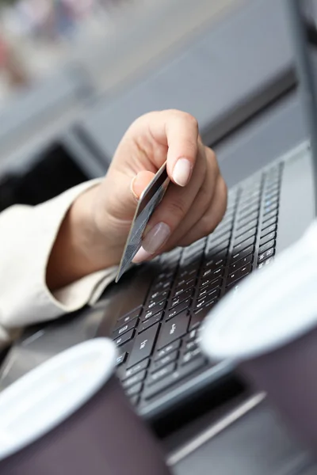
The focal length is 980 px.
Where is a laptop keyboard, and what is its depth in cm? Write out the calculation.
Pixel: (195, 290)
Edge pixels: (126, 393), (280, 165)
Apparent size = √((280 - 126)² + (393 - 165)²) = 275 px
Physical size ≈ 19.9 cm
Distance from the camera = focal length · physical size / apparent size = 980 · 19.9 / 275 = 70.9 cm
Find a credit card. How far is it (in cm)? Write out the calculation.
Pixel: (143, 216)
Edge pixels: (116, 281), (165, 162)
Apparent size = √((165 - 116)² + (281 - 162)²) = 129 px
Physical size ≈ 8.7 cm
Distance from the camera = focal length · physical size / apparent size = 980 · 8.7 / 129 = 66.1 cm
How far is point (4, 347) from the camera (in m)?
0.93
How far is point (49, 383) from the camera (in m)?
0.51
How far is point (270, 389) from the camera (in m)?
0.47
